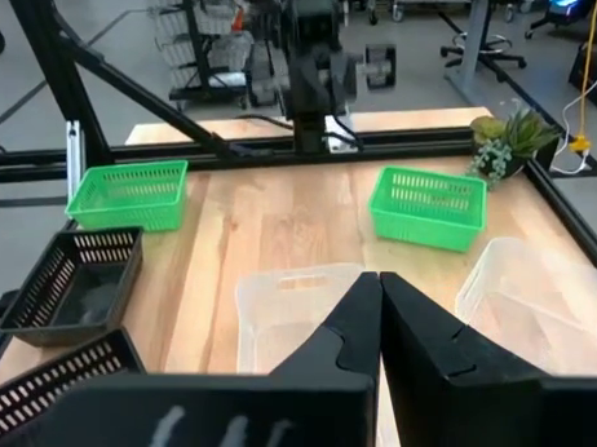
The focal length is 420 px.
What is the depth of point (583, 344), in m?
0.449
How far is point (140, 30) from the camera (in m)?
3.622
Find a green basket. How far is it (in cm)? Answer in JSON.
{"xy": [428, 206], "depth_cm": 62.5}
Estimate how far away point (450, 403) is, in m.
0.057
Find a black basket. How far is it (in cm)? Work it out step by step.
Position in the image: (69, 305)
Opposite edges: (51, 346), (92, 231)
Size in pixels = √((92 - 51)² + (346 - 231)²) = 122 px
Actual size ≈ 14.7 cm
Depth = focal length × actual size / size in pixels = 420 × 14.7 / 122 = 50.6 cm
